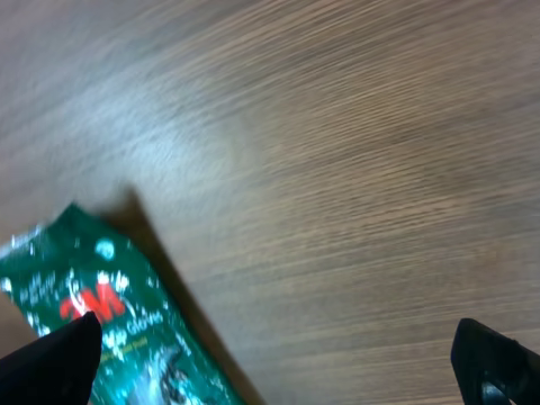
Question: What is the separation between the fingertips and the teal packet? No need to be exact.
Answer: 24cm.

